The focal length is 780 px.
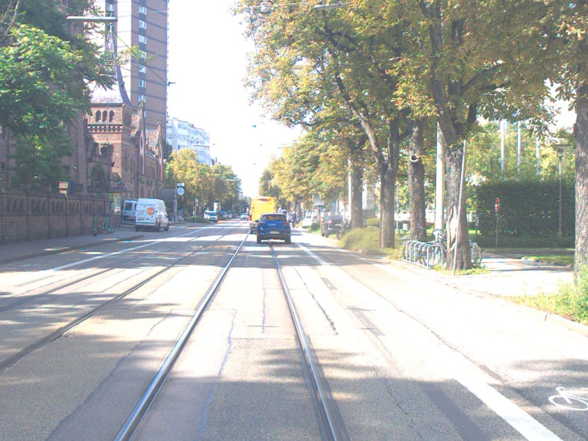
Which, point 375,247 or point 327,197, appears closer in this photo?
point 375,247

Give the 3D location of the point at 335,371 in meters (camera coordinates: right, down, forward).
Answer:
(0.40, 1.40, 7.63)

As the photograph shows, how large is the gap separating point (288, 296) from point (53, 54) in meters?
19.4

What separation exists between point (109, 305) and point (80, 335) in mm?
3025

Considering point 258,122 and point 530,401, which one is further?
point 258,122

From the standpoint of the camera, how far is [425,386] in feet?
23.6

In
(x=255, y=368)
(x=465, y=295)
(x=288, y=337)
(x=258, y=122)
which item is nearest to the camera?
(x=255, y=368)

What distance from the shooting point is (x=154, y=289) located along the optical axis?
15.2m

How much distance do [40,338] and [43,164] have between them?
116 feet

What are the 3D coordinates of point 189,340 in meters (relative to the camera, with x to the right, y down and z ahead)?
(-1.29, 1.41, 9.55)

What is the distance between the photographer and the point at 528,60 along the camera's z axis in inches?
586

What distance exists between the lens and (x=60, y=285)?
15.8 metres

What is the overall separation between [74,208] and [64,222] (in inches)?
99.9

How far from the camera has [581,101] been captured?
1301cm

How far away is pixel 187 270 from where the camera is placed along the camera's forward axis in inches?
793

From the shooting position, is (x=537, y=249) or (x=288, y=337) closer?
(x=288, y=337)

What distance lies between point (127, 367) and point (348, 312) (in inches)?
204

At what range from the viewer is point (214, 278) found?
59.5 ft

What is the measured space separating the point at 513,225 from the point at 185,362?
30076 mm

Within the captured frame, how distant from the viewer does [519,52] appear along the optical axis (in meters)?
15.9

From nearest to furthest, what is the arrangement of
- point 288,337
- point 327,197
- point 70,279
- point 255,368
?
point 255,368, point 288,337, point 70,279, point 327,197

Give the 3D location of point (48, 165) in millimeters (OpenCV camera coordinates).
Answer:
(-13656, -2928, 42981)

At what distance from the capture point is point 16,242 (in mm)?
33002
